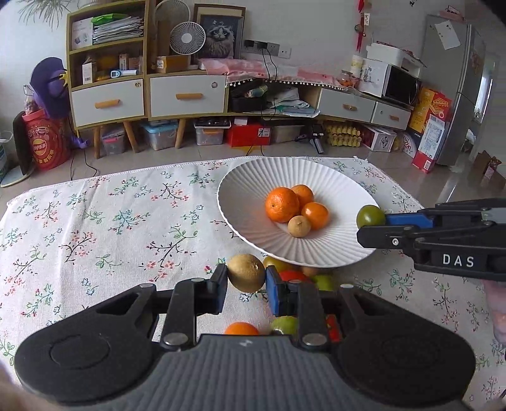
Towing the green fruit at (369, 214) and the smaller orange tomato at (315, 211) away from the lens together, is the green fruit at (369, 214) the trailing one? Yes
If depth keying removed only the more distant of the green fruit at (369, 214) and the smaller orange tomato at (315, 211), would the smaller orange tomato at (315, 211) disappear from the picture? Yes
